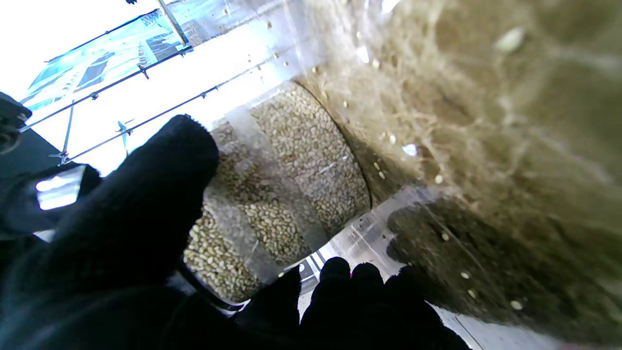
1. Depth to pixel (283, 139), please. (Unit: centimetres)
10.4cm
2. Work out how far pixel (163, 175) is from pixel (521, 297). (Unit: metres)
0.095m
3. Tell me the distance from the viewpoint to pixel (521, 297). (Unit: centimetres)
6.6cm
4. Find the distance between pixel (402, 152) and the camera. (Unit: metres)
0.077m
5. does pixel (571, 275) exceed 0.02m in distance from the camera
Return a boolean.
true
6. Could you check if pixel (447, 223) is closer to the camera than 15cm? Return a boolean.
true
